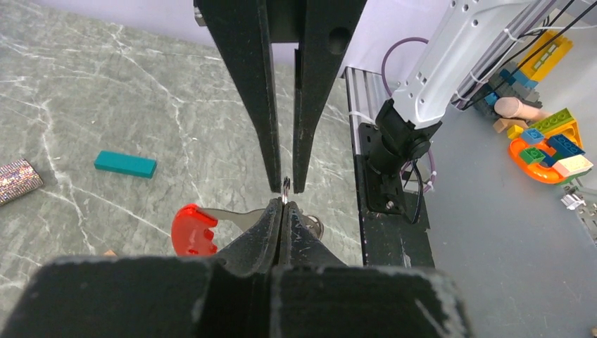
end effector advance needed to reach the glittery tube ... 0.135 metres
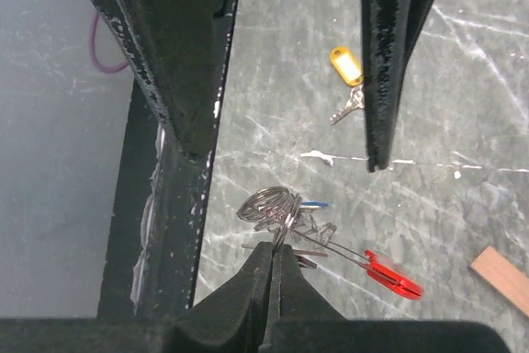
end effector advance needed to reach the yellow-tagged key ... 0.298 metres
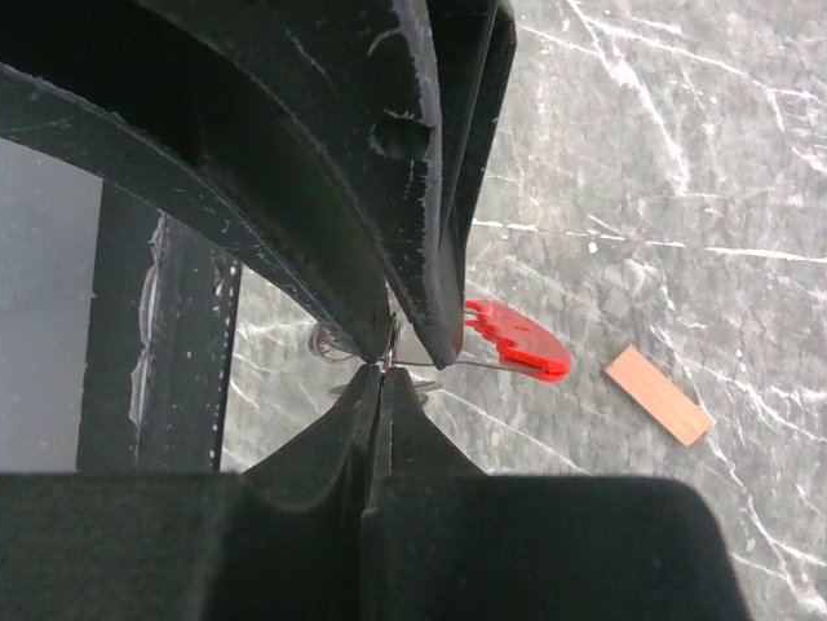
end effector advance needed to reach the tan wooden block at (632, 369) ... 0.130 metres
